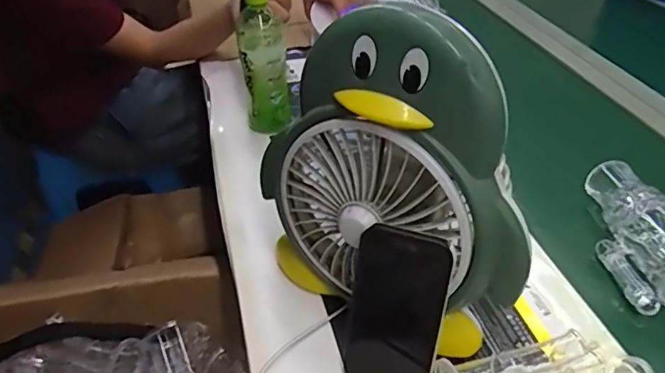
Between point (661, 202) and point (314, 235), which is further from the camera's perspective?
point (661, 202)

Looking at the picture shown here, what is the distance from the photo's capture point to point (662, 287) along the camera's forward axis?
0.510m

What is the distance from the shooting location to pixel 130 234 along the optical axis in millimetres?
1168

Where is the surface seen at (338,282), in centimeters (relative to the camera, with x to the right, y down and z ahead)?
(0.6, 9.4, 50.2)

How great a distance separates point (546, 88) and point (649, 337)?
48.5 cm

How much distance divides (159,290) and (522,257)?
1.683ft

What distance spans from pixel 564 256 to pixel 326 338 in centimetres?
30.2

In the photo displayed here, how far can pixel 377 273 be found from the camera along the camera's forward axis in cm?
61.9

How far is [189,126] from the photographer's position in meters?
1.162

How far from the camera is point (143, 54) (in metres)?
0.966

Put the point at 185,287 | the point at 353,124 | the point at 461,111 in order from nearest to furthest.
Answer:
1. the point at 461,111
2. the point at 353,124
3. the point at 185,287

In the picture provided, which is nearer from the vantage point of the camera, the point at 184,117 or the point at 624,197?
the point at 624,197

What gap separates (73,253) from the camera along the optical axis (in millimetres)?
1175

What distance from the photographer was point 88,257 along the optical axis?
1168 millimetres

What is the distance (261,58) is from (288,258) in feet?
0.943

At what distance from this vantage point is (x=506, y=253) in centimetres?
40.9

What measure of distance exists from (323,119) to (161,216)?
2.814ft

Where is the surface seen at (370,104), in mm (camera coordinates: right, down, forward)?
(29, -62, 389)

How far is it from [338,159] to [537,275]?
0.858 ft

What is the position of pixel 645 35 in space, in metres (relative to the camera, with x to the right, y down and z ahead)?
(0.871, -0.420, 1.422)

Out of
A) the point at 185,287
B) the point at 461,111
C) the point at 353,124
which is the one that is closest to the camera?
the point at 461,111

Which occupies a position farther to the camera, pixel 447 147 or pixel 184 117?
pixel 184 117

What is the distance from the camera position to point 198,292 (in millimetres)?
739
